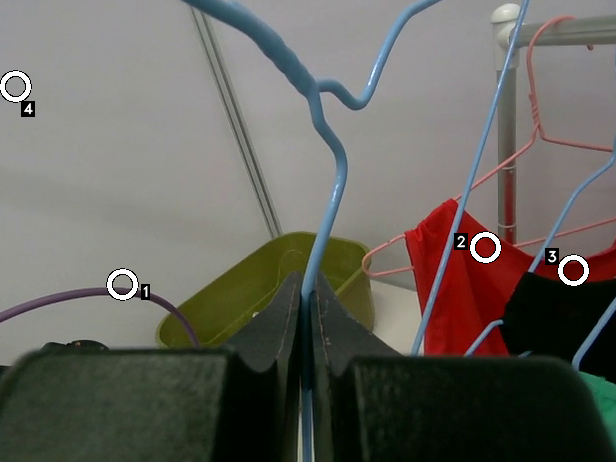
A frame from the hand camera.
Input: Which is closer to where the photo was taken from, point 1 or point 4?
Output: point 4
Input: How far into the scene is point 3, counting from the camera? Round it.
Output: 43 cm
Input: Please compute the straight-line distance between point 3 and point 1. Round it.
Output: 83 cm
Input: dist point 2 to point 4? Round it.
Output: 80 cm
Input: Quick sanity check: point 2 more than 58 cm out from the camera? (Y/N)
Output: N
